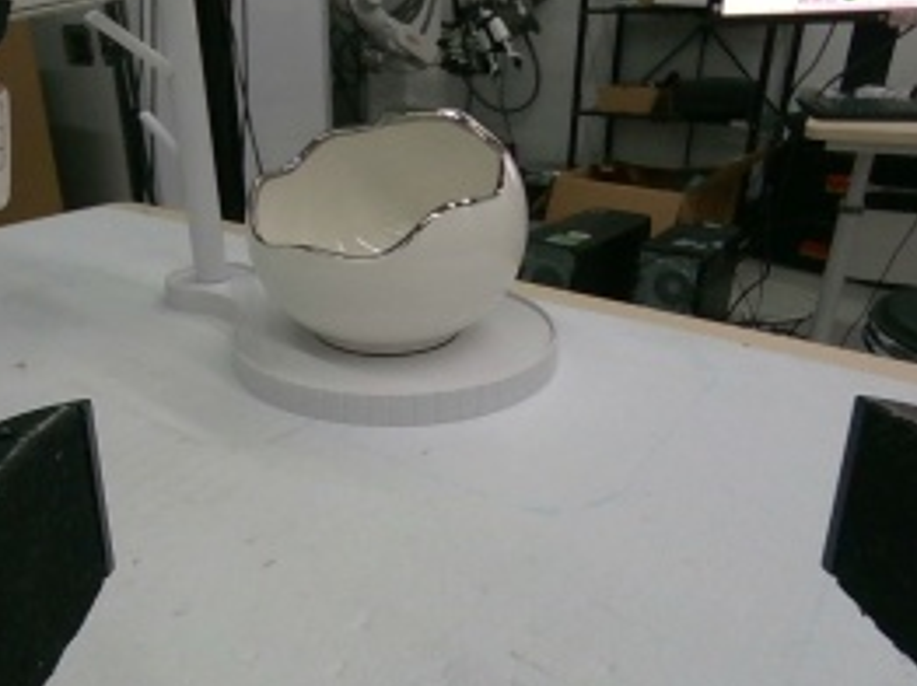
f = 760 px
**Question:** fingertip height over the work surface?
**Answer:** The fingertips are 10.2 centimetres off the work surface.

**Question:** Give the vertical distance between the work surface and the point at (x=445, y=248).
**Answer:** The point at (x=445, y=248) is 7.3 centimetres above the work surface.

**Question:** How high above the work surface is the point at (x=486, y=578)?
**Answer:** The point at (x=486, y=578) is 0.0 centimetres above the work surface.

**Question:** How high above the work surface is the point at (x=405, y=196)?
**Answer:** Measured up from the work surface, the point at (x=405, y=196) is at 7.4 centimetres.

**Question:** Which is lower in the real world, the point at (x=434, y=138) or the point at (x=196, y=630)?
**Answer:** The one that's lower is the point at (x=196, y=630).

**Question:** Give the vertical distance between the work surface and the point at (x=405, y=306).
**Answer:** The point at (x=405, y=306) is 4.8 centimetres above the work surface.

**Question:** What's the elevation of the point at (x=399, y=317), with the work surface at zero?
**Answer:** Measured up from the work surface, the point at (x=399, y=317) is at 4.1 centimetres.

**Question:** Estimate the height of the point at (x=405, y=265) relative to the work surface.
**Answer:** The point at (x=405, y=265) is 6.7 centimetres above the work surface.

